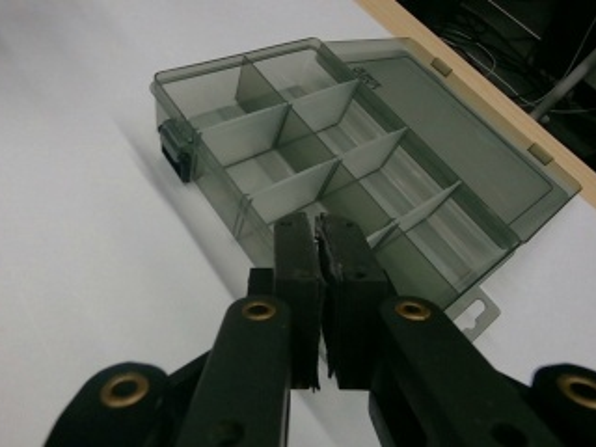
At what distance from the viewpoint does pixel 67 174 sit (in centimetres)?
22.3

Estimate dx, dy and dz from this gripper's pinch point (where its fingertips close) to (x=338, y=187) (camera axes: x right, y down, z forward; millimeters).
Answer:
(20, -28, 129)

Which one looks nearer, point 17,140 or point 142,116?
point 17,140

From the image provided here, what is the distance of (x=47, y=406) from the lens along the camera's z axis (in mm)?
163

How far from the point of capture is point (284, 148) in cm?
26.8

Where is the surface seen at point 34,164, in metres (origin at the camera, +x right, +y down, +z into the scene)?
(-0.148, -0.033, 0.220)

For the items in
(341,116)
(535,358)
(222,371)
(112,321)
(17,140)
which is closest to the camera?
(222,371)

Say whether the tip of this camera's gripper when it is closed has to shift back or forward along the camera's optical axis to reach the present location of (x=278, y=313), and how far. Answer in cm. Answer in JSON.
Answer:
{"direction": "back", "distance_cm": 4.3}

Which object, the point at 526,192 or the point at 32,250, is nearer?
the point at 32,250

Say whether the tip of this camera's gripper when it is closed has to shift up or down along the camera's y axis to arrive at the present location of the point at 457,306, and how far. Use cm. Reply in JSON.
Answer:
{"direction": "down", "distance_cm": 3.5}

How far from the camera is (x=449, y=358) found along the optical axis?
2.39 inches

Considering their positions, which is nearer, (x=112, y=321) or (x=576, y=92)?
(x=112, y=321)

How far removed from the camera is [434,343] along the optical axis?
0.211 ft

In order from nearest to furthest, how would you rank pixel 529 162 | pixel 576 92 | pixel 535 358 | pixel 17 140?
pixel 17 140, pixel 535 358, pixel 529 162, pixel 576 92

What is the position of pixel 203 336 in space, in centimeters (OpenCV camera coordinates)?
(-4.7, 5.6, 19.8)

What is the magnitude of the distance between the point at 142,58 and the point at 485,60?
6.030 feet

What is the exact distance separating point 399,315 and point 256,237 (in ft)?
0.457

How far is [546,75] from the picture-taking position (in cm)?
173.7

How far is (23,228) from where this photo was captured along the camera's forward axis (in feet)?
0.654

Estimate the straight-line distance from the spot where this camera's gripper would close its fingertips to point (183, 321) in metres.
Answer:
0.114

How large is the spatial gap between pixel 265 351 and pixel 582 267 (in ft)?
1.047

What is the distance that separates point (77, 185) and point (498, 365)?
0.858 feet

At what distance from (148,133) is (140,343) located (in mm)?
135

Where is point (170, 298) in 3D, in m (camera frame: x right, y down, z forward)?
(-0.065, 0.038, 0.203)

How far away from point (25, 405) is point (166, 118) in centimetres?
15.7

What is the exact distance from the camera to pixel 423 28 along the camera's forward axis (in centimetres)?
47.9

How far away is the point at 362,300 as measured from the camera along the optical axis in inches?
3.00
